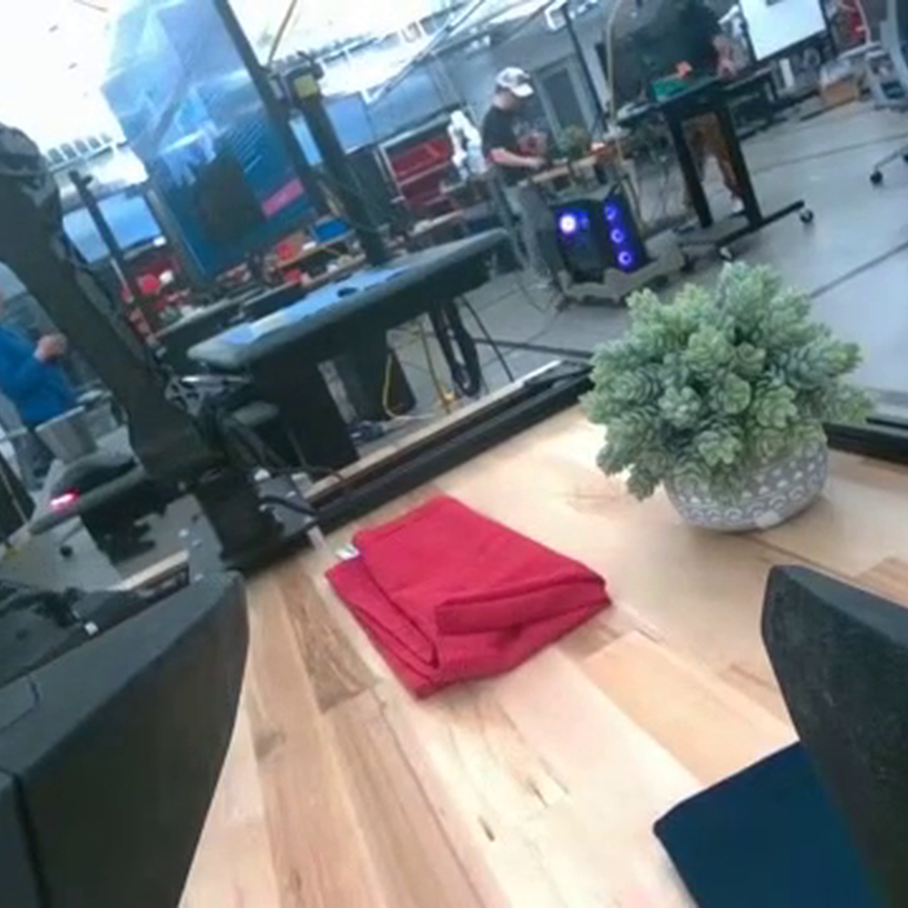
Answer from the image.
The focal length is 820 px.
The fingertips would come level with the red cloth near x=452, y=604 after a forward move of 31 centimeters.
